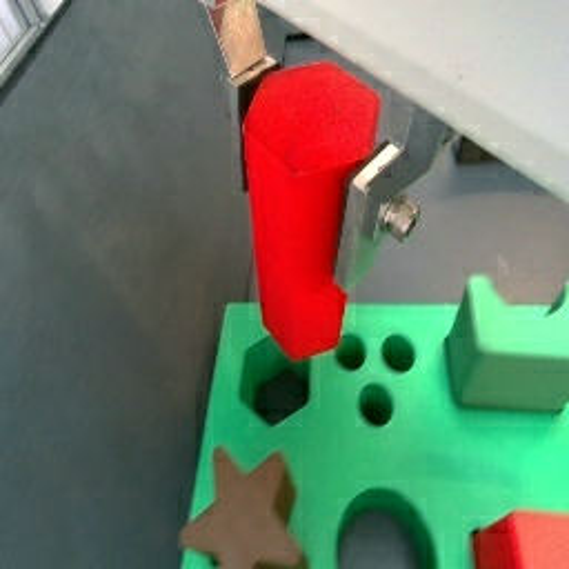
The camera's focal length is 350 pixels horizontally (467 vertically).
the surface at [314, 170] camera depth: 11.5 centimetres.
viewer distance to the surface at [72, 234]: 23.5 centimetres.
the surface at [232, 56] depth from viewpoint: 12.4 centimetres.
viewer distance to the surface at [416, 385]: 22.0 centimetres.
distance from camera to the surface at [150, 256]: 27.0 centimetres.
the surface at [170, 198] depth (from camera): 29.8 centimetres.
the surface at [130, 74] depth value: 30.7 centimetres.
